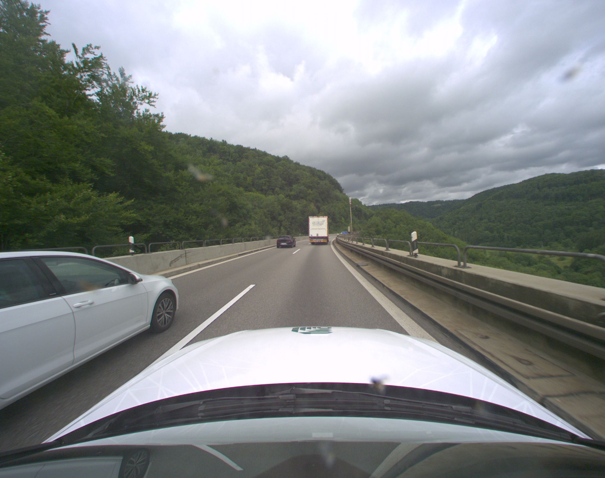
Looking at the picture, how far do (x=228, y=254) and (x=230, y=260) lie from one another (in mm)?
2389

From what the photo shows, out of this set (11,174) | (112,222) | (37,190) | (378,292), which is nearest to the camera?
(378,292)

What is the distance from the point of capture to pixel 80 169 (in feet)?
35.1

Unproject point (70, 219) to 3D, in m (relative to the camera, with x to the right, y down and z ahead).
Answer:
(-8.06, -0.68, 8.65)

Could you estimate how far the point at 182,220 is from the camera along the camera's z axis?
18.0 meters

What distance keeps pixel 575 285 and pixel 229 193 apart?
25.7 metres

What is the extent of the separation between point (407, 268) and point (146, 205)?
18326 millimetres

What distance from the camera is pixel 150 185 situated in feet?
63.0

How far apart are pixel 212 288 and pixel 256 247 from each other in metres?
17.9

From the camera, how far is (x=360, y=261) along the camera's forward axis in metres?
11.6

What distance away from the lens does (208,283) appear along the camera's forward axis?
7.64 metres

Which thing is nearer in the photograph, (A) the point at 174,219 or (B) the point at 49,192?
(B) the point at 49,192

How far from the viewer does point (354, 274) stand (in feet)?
29.8

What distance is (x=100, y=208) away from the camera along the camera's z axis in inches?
402

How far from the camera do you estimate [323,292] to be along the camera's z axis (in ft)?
21.3

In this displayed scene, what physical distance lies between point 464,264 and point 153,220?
17.9m

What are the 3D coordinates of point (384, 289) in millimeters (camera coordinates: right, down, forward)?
(2238, 1347, 6583)

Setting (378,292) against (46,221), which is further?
(46,221)

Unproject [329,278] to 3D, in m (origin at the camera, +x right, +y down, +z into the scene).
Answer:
(0.91, 1.34, 8.23)

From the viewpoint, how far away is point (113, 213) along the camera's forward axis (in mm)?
10332

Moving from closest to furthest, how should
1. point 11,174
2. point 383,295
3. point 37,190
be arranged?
point 383,295 → point 11,174 → point 37,190

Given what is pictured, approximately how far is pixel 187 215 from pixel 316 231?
57.9 feet

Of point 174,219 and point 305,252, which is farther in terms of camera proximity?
point 305,252
